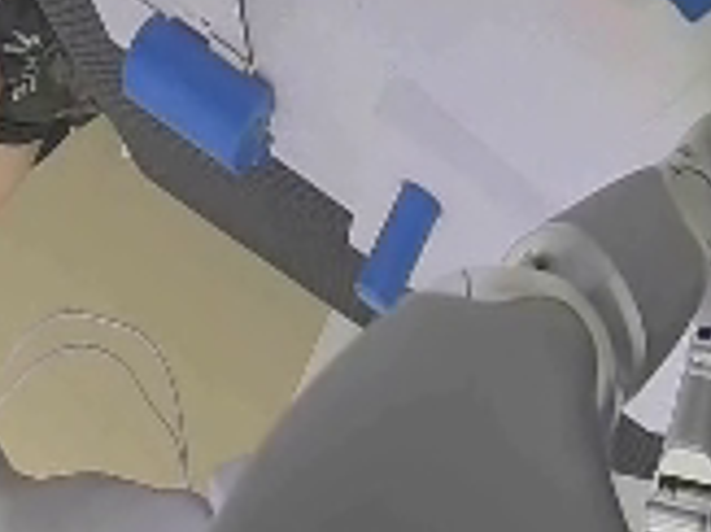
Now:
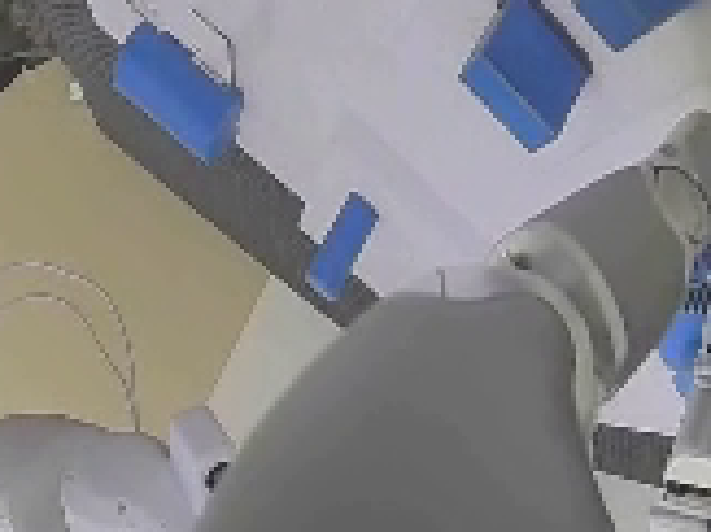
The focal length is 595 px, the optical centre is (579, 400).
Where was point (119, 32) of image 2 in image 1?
[127, 34]
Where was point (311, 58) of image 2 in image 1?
[345, 8]
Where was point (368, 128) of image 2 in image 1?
[422, 93]
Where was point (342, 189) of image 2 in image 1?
[393, 180]
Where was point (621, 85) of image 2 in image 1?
out of view
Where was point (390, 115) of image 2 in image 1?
[450, 65]
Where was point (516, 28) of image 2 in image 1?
out of view
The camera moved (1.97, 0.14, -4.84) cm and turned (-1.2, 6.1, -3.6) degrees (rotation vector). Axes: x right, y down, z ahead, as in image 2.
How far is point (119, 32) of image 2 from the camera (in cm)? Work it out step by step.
In image 1: (127, 34)
Lens distortion: too large to triangulate
Depth ≈ 25.2 cm
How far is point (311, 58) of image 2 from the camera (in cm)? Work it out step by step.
In image 1: (345, 8)
Lens distortion: too large to triangulate
Depth ≈ 18.4 cm
